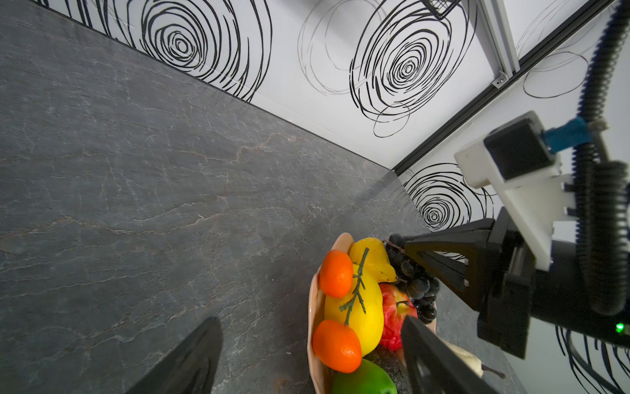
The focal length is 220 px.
Which is closest to the camera between the spot at [510, 136] and the spot at [413, 191]? Answer in a sentence. The spot at [510, 136] is the nearer one.
Which sits closer to the camera, the spot at [360, 249] or the spot at [260, 95], in this frame? Answer in a sentence. I'd say the spot at [360, 249].
How far is the spot at [434, 227] from me, looking through this camera (cm)? No need to be exact. Tell me briefly. Roughly 76cm.
The spot at [423, 204] vs the spot at [402, 247]: is the first one farther from the camera? yep
